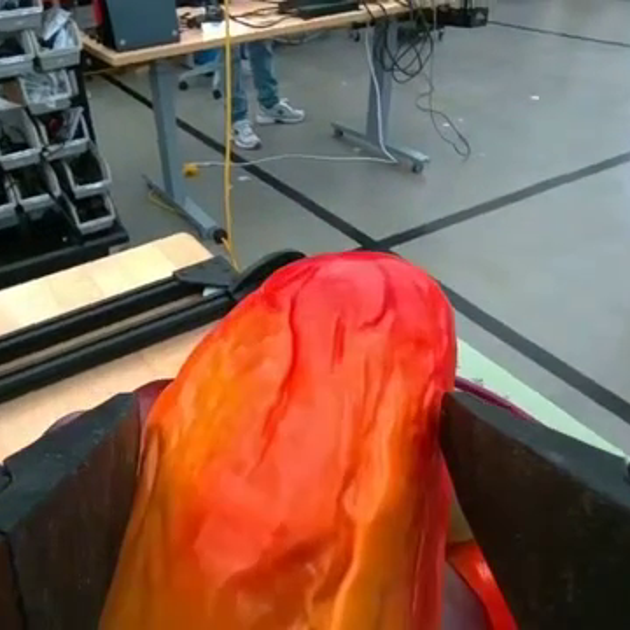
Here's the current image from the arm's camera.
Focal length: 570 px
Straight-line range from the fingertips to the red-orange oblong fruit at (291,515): 23 millimeters.
